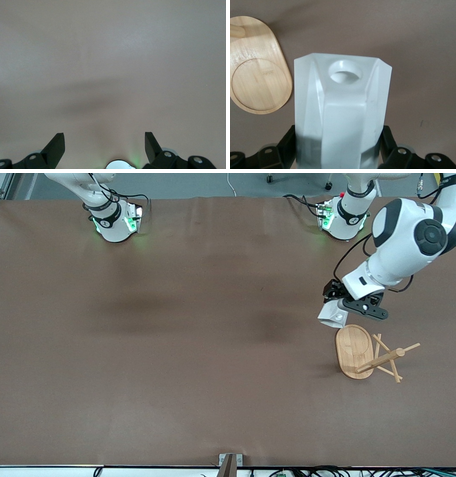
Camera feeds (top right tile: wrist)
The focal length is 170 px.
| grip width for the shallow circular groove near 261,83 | 0.113 m. |
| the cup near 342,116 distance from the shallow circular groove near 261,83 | 0.331 m. |
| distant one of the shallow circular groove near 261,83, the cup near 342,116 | The shallow circular groove. |
